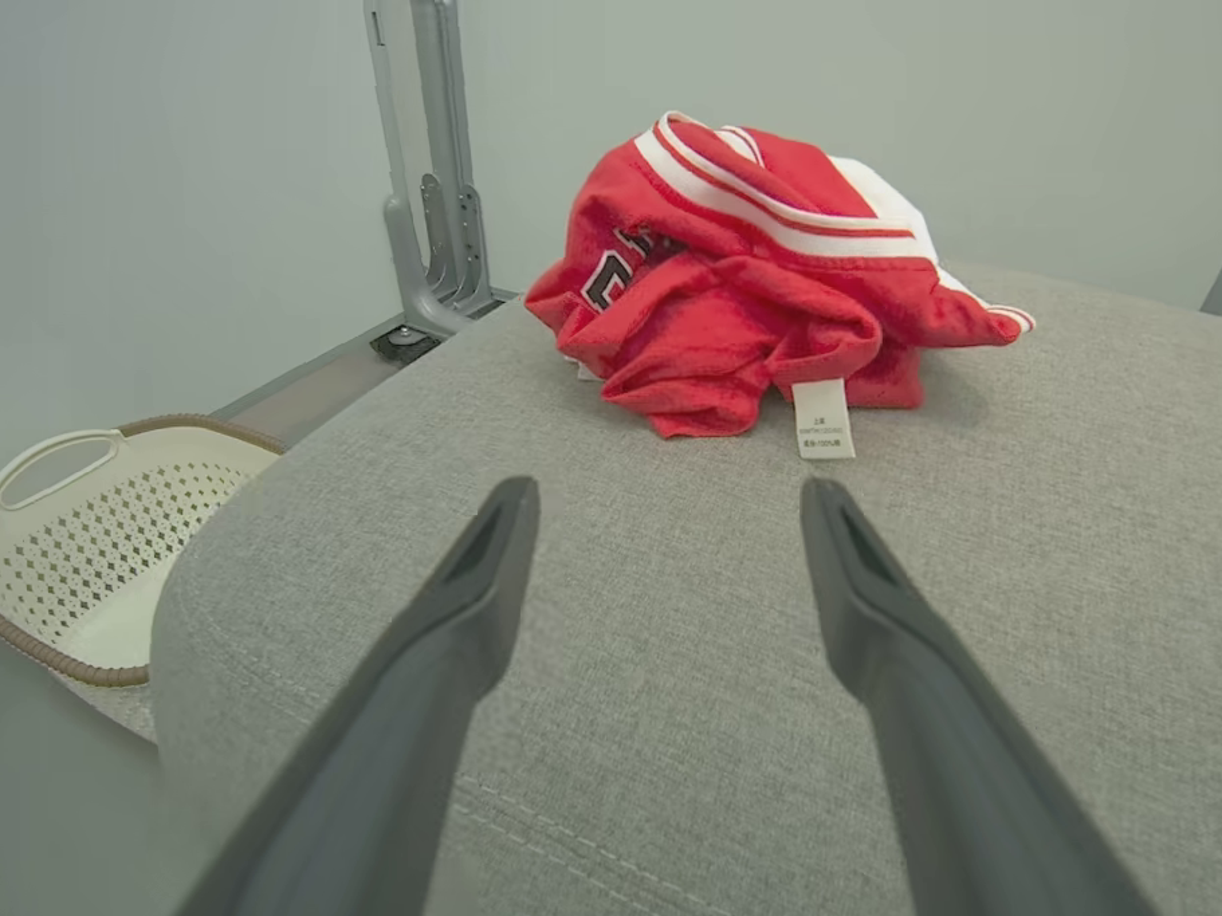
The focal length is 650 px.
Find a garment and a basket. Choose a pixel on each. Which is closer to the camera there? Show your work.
Garment: at (750, 282), depth ≈ 27.9 cm
Basket: at (105, 535), depth ≈ 57.5 cm
Depths: 27.9 < 57.5
Closer: garment
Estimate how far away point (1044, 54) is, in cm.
63.1
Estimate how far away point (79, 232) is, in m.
0.576
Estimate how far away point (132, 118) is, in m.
0.582
